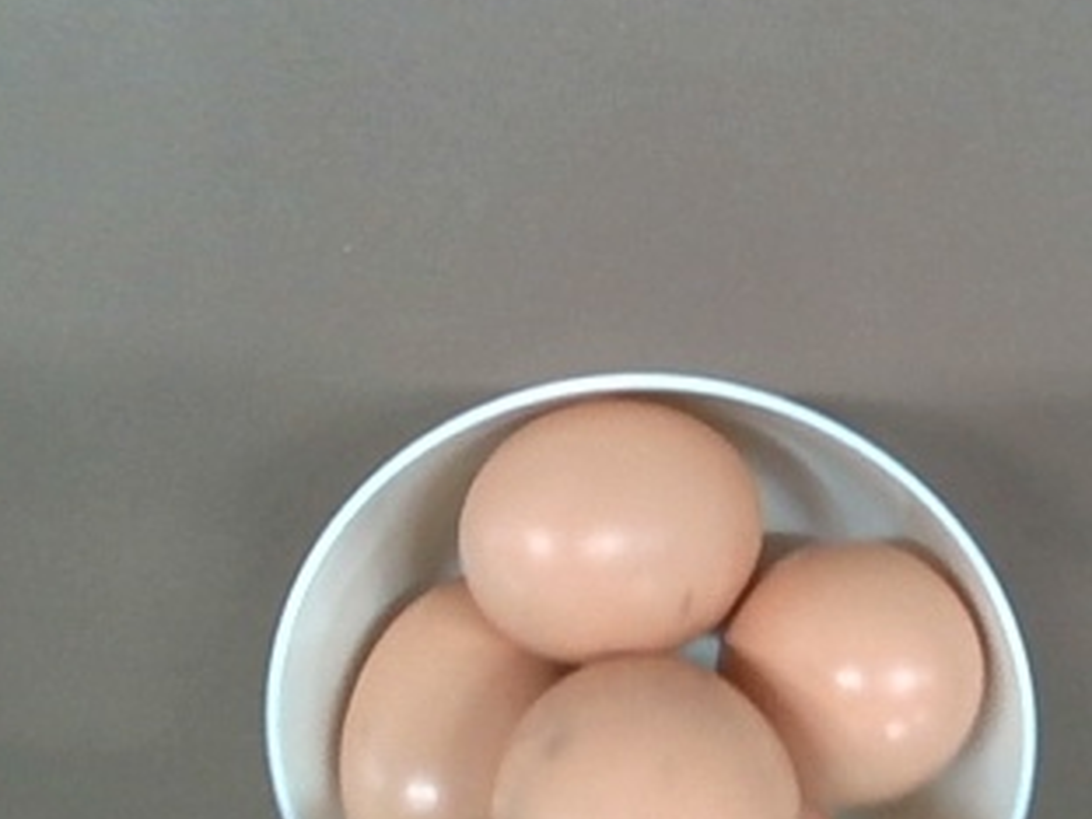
Q1. Jaw opening for the top egg located at (614, 523)?
A: 0.045 meters
B: 0.097 meters
C: 0.021 meters
D: 0.010 meters
A1. A

Q2. What's the depth to the top egg located at (614, 523)?
A: 0.195 meters
B: 0.664 meters
C: 0.106 meters
D: 0.360 meters
A2. A

